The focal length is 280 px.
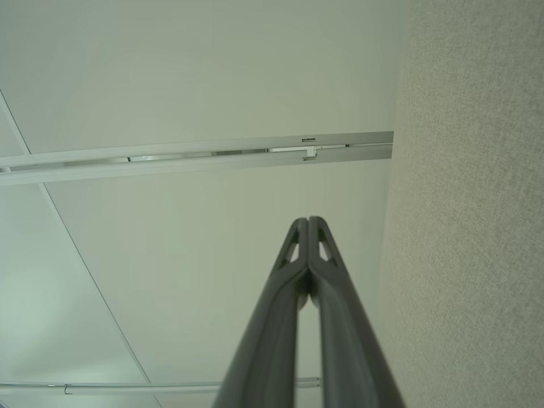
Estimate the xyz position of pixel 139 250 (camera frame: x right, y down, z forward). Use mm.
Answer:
(-349, 124, 771)

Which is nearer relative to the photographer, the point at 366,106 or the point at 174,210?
the point at 366,106

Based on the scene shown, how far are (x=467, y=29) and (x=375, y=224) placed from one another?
0.59 meters

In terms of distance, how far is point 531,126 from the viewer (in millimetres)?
130

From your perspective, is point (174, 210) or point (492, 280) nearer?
point (492, 280)

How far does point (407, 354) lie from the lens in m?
0.31

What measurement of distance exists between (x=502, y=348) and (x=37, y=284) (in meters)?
1.05

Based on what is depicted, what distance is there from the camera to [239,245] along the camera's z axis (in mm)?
769

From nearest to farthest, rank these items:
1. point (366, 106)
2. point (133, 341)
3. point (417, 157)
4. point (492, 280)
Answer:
point (492, 280)
point (417, 157)
point (366, 106)
point (133, 341)

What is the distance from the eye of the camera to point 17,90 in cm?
60.7

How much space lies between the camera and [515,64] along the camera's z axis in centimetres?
13.9

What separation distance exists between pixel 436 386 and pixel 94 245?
31.61 inches

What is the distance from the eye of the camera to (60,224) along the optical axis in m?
0.74

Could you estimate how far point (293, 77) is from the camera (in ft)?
1.94

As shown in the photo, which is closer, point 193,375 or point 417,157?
point 417,157

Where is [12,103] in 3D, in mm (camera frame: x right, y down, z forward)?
(-554, -214, 620)

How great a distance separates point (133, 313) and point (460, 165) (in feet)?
3.10

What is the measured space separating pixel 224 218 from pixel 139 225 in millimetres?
215

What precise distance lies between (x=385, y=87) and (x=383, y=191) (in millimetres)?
247

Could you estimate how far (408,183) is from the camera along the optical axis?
29.6cm

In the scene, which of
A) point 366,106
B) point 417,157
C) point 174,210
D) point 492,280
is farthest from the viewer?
point 174,210

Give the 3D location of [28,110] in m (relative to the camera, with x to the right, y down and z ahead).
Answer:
(-0.522, -0.202, 0.626)

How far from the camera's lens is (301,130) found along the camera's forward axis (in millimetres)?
639
